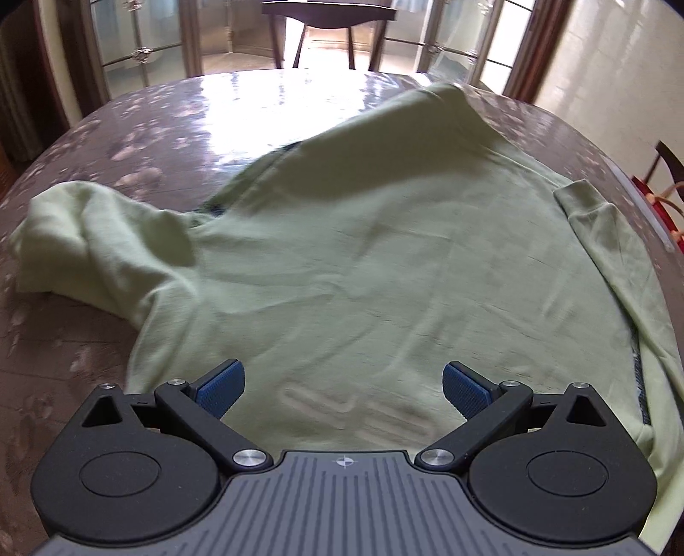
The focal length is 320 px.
### Depth estimate for the spot at pixel (x=254, y=59), please.
A. 148.4 cm B. 51.5 cm C. 87.4 cm D. 251.8 cm
D.

### Range to the round brown patterned table at (x=170, y=128)?
A. 37.5 cm B. 22.9 cm
A.

### The pale green long-sleeved shirt at (x=364, y=256): more than 10 cm from the lens or not?
A. No B. Yes
B.

### From the pale green long-sleeved shirt at (x=364, y=256), how far is the spot at pixel (x=187, y=189)?
A. 38.1 cm B. 10.5 cm C. 20.0 cm
C.

### From the camera's point of view, is the spot at pixel (x=144, y=124) more than 80 cm away?
A. Yes B. No
B.

